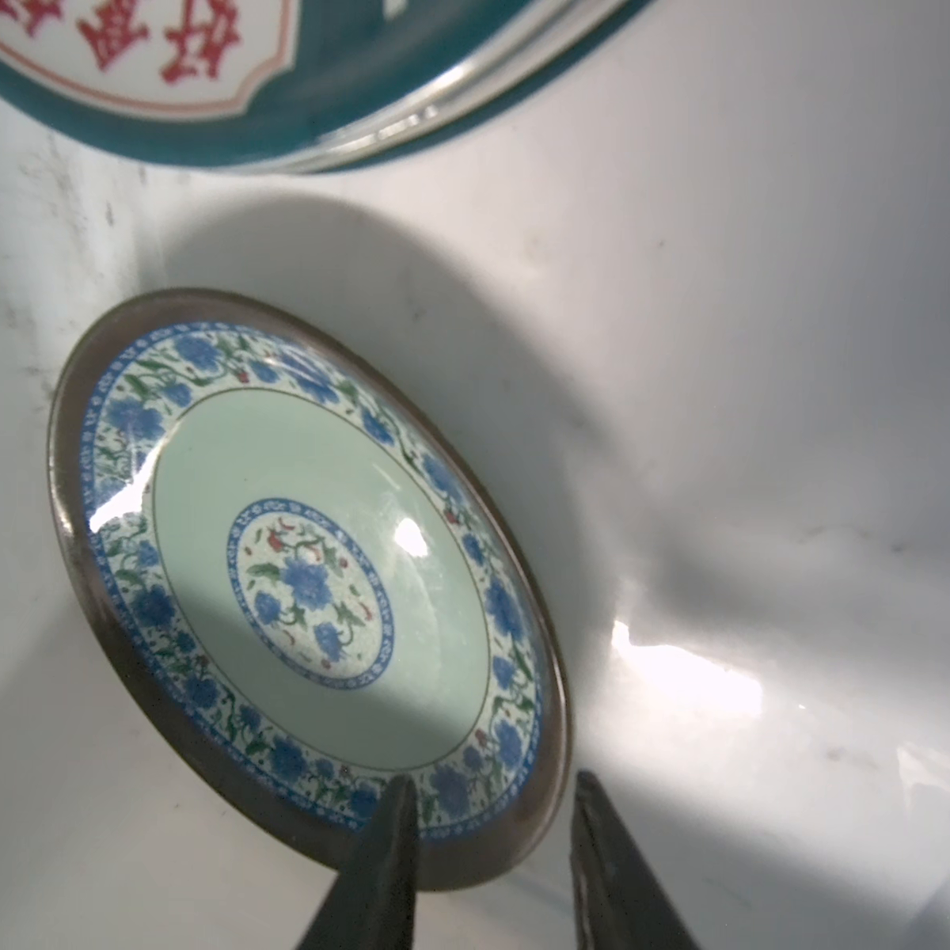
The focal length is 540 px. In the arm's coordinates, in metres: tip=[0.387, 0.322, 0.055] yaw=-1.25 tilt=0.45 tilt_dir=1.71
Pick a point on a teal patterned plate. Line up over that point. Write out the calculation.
Teal patterned plate: pixel (305, 576)
Going straight down, the gripper lands at: (528, 706)
Offset right in the image ≈ -0.064 m
Offset up in the image ≈ 0.012 m
Image right, in the arm's axes = (cos(yaw), sin(yaw)) = (cos(-1.25), sin(-1.25)) = (0.315, -0.949)
Image up, in the arm's axes = (-sin(yaw), cos(yaw)) = (0.949, 0.315)
Move = offset right · image right + offset up · image up = -0.064 · (0.315, -0.949) + 0.012 · (0.949, 0.315) = (-0.009, 0.065) m
Target = tip + move = (0.387, 0.322) + (-0.009, 0.065) = (0.378, 0.387) m
Distance to move = √((-0.009)² + 0.065²) = 0.066 m
Lined up already (within 0.02 m)? 0.066 ≥ 0.02, so no
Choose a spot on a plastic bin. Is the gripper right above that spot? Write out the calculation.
Plastic bin: pixel (865, 370)
Going straight down, the gripper lands at: (528, 706)
Offset right in the image ≈ 0.046 m
Offset up in the image ≈ 0.069 m
Image right, in the arm's axes = (cos(yaw), sin(yaw)) = (cos(-1.25), sin(-1.25)) = (0.315, -0.949)
Image up, in the arm's axes = (-sin(yaw), cos(yaw)) = (0.949, 0.315)
Move = offset right · image right + offset up · image up = 0.046 · (0.315, -0.949) + 0.069 · (0.949, 0.315) = (0.080, -0.022) m
Target = tip + move = (0.387, 0.322) + (0.080, -0.022) = (0.467, 0.300) m
Distance to move = √(0.080² + (-0.022)²) = 0.083 m
Lined up (within 0.02 m)? 0.083 ≥ 0.02, so no
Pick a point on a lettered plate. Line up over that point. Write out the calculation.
Lettered plate: pixel (240, 74)
Going straight down, the gripper lands at: (528, 706)
Offset right in the image ≈ -0.032 m
Offset up in the image ≈ 0.102 m
Image right, in the arm's axes = (cos(yaw), sin(yaw)) = (cos(-1.25), sin(-1.25)) = (0.315, -0.949)
Image up, in the arm's axes = (-sin(yaw), cos(yaw)) = (0.949, 0.315)
Move = offset right · image right + offset up · image up = -0.032 · (0.315, -0.949) + 0.102 · (0.949, 0.315) = (0.087, 0.062) m
Target = tip + move = (0.387, 0.322) + (0.087, 0.062) = (0.474, 0.384) m
Distance to move = √(0.087² + 0.062²) = 0.107 m
Lined up already (within 0.02 m)? 0.107 ≥ 0.02, so no
